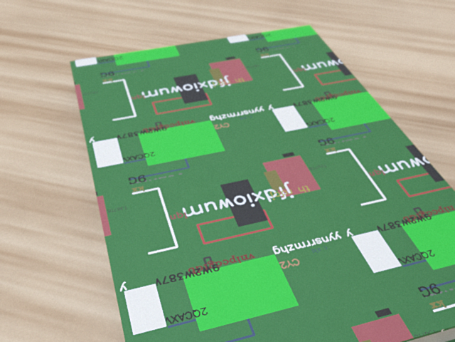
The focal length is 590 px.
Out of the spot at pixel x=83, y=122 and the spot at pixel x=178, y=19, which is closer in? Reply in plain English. Pretty sure it's the spot at pixel x=83, y=122.
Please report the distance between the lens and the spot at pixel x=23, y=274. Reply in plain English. Approximately 19.8 centimetres.
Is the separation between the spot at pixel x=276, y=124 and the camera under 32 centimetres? yes
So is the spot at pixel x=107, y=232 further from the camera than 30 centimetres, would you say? no
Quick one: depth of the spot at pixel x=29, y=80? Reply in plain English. It's 28.9 centimetres away.
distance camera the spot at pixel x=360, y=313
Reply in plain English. Around 17.1 centimetres.
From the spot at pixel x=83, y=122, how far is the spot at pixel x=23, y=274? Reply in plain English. About 7.0 centimetres.
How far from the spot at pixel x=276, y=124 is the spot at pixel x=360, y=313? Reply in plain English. About 9.4 centimetres, straight-line.
